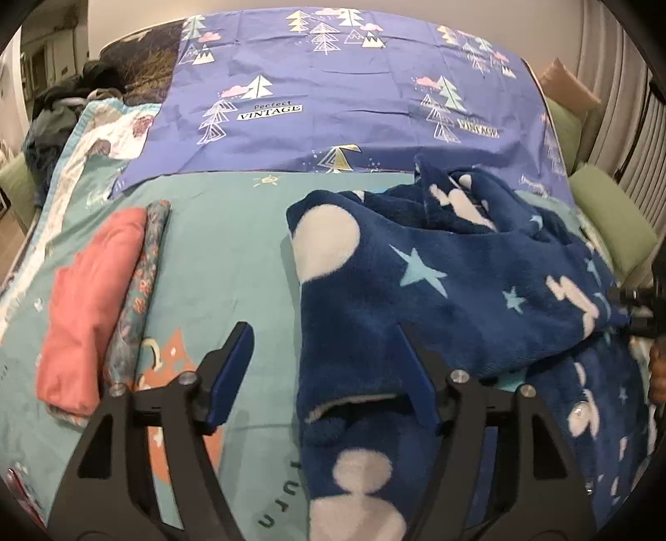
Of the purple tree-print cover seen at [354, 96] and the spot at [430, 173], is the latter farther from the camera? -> no
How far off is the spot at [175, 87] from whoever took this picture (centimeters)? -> 62.0
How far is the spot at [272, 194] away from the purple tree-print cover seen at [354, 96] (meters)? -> 0.460
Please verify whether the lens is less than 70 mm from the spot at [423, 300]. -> no
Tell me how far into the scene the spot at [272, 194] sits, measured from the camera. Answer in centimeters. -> 30.0
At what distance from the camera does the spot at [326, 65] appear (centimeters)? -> 61.4
